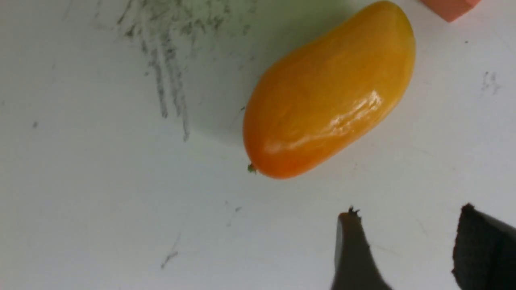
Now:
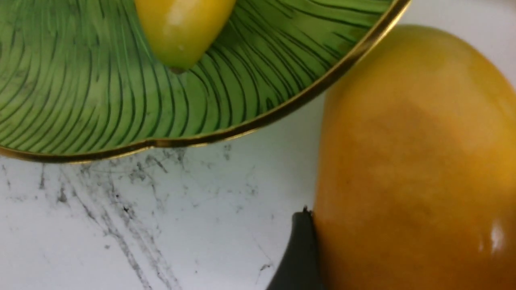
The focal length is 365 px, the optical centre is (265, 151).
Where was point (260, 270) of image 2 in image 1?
[239, 111]
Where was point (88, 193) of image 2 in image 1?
[146, 37]
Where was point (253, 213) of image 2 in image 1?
[246, 73]
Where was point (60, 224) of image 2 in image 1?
[118, 53]
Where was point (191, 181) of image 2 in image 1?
[215, 45]
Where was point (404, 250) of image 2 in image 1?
[328, 53]
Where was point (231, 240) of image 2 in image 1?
[228, 88]
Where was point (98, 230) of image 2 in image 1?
[142, 63]
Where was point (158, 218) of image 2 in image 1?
[186, 63]
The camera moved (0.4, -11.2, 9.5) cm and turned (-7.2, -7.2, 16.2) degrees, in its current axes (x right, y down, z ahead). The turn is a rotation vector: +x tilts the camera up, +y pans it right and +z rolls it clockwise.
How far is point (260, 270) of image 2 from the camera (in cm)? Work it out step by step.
In image 1: (239, 111)
Lens distortion: small
Without the rotation = (239, 111) rotated by (7.2, 7.2, -16.2) degrees = (267, 67)
Disparity in y = 67 - 270 = -203 px
Pixels from centre = 67 - 151 = -84 px
Depth = (focal length × move down - pixels from centre × move ahead) / disparity = (365 × (-11.2) - (-84) × 9.5) / (-203) = (-4088 - (-798)) / (-203) = -3290 / (-203) = 16.2 cm
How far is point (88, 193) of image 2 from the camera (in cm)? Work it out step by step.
In image 1: (146, 37)
Lens distortion: small
Without the rotation = (146, 37) rotated by (7.2, 7.2, -16.2) degrees = (157, 23)
Disparity in y = 23 - 193 = -170 px
Pixels from centre = 23 - 151 = -128 px
Depth = (focal length × move down - pixels from centre × move ahead) / disparity = (365 × (-11.2) - (-128) × 9.5) / (-170) = (-4088 - (-1216)) / (-170) = -2872 / (-170) = 16.9 cm
